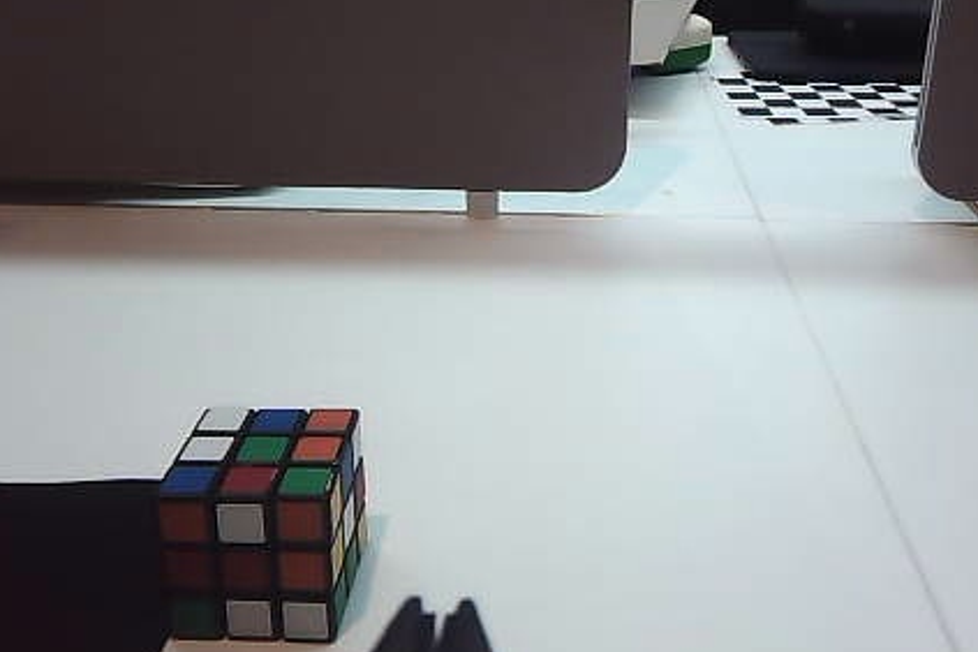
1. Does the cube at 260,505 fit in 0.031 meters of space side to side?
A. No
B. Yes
A
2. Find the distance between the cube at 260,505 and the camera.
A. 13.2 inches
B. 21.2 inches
A
